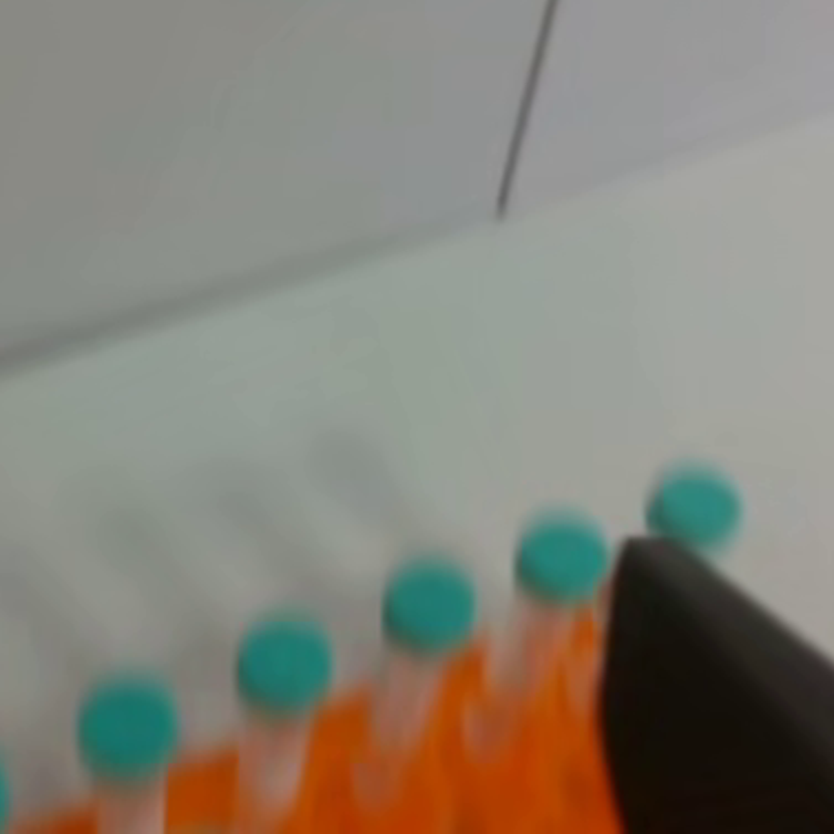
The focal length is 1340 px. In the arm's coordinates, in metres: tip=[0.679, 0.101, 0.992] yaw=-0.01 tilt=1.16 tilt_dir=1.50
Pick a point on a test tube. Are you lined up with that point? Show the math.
Test tube: pixel (129, 724)
Where the gripper would land if lowered vertically: below the picture
Offset right in the picture: about -0.009 m
Offset up in the picture: about 0.067 m
Picture right, in the arm's axes = (cos(yaw), sin(yaw)) = (cos(-0.01), sin(-0.01)) = (1.000, -0.010)
Picture up, in the arm's axes = (-sin(yaw), cos(yaw)) = (0.010, 1.000)
Move = offset right * picture right + offset up * picture up = -0.009 * (1.000, -0.010) + 0.067 * (0.010, 1.000) = (-0.008, 0.067) m
Target = tip + move = (0.679, 0.101) + (-0.008, 0.067) = (0.671, 0.168) m
Distance to move = sqrt((-0.008)^2 + 0.067^2) = 0.067 m
Lined up (within 0.02 m)? 0.067 >= 0.02, so no
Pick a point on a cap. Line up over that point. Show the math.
Cap: pixel (286, 655)
Where the gripper would land if lowered vertically: below the picture
Offset right in the picture: about 0.022 m
Offset up in the picture: about 0.078 m
Picture right, in the arm's axes = (cos(yaw), sin(yaw)) = (cos(-0.01), sin(-0.01)) = (1.000, -0.010)
Picture up, in the arm's axes = (-sin(yaw), cos(yaw)) = (0.010, 1.000)
Move = offset right * picture right + offset up * picture up = 0.022 * (1.000, -0.010) + 0.078 * (0.010, 1.000) = (0.023, 0.078) m
Target = tip + move = (0.679, 0.101) + (0.023, 0.078) = (0.702, 0.179) m
Distance to move = sqrt(0.023^2 + 0.078^2) = 0.081 m
Lined up before moving (within 0.02 m)? 0.081 >= 0.02, so no
